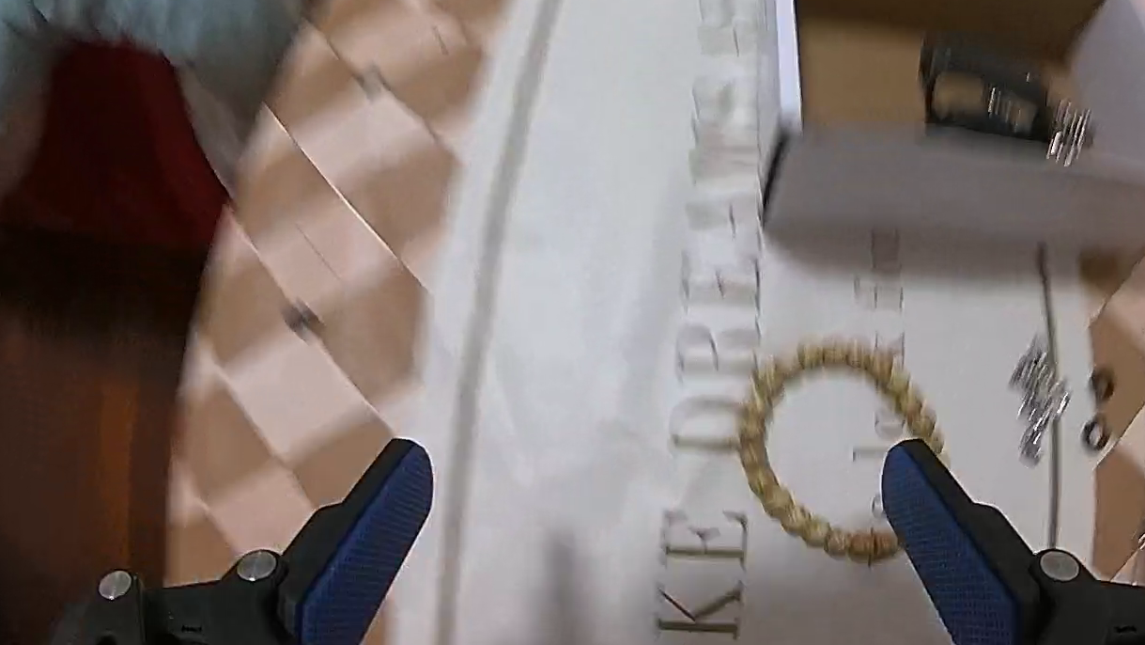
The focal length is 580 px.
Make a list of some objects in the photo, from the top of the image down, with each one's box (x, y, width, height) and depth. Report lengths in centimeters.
1. black plastic object: [920, 34, 135, 110], 19.0 cm
2. silver metal clip: [1047, 102, 47, 64], 21.8 cm
3. silver metal clip: [1010, 338, 61, 126], 18.4 cm
4. beaded bracelet: [738, 341, 208, 223], 19.3 cm

